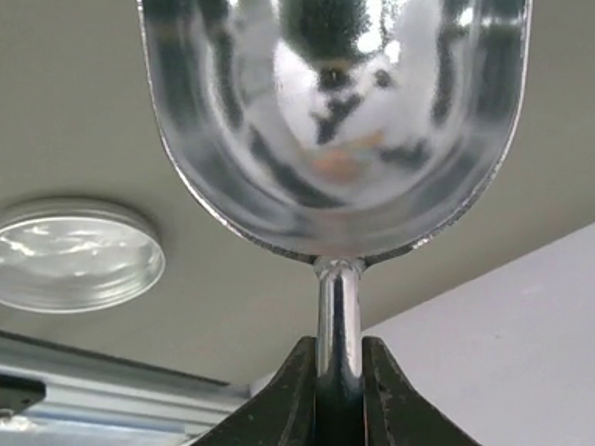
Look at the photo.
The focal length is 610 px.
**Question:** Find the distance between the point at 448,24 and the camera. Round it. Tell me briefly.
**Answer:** The point at 448,24 is at a depth of 10 cm.

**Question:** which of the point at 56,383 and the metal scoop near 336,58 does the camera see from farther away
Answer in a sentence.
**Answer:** Between the point at 56,383 and the metal scoop near 336,58, the greater distance from the camera belongs to the point at 56,383.

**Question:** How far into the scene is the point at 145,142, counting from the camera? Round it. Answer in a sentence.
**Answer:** From the viewpoint of this photo, the point at 145,142 is 26 cm away.

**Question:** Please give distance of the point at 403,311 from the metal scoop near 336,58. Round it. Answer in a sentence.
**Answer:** The distance of the point at 403,311 from the metal scoop near 336,58 is about 39 cm.

